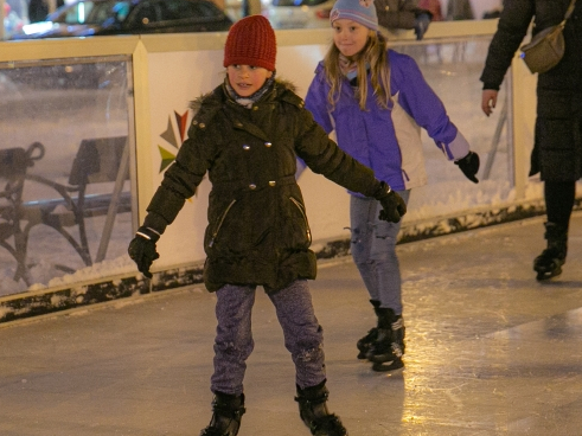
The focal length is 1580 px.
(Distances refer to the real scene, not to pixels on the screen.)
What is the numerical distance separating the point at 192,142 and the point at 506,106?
6.59m

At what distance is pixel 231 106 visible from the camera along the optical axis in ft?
17.8

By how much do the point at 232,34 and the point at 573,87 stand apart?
12.1 ft

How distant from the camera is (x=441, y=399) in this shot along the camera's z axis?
6255mm

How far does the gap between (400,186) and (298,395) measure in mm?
1553

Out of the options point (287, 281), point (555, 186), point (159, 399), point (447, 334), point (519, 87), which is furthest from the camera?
point (519, 87)

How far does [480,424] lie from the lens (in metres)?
5.85

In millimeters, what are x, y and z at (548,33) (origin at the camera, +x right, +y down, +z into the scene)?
(1396, -1000, 8546)

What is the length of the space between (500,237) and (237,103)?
220 inches

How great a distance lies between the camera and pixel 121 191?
868 cm

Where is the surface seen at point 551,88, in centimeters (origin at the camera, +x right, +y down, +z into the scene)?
(145, -72, 875)

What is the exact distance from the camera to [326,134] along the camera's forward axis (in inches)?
222

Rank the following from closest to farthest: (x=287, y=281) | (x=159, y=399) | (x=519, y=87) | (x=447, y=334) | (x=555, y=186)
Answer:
(x=287, y=281) < (x=159, y=399) < (x=447, y=334) < (x=555, y=186) < (x=519, y=87)

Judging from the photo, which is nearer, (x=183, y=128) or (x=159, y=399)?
(x=159, y=399)

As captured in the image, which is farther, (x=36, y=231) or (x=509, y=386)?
(x=36, y=231)

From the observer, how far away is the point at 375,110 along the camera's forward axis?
266 inches

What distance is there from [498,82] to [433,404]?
2.85 meters

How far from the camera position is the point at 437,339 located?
747cm

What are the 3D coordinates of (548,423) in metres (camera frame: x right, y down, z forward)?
(0.95, 0.76, 5.83)

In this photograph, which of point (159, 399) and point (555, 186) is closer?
point (159, 399)

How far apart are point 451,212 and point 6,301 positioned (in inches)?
150

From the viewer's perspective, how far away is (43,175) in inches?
326

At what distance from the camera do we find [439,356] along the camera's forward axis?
7093 millimetres
